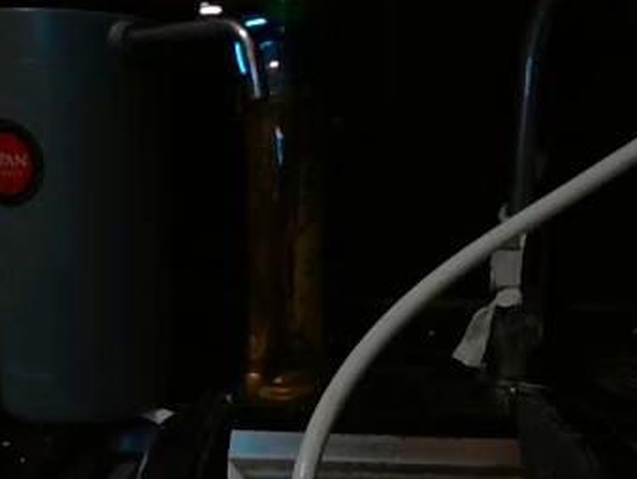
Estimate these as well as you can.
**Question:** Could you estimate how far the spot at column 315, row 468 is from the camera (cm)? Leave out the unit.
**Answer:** 33.3

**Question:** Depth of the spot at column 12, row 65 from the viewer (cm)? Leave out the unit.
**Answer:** 43.3

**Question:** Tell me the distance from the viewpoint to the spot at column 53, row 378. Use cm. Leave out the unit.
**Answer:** 45.7

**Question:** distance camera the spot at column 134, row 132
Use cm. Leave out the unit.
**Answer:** 45.0

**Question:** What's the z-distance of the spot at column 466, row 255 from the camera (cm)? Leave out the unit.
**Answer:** 39.5

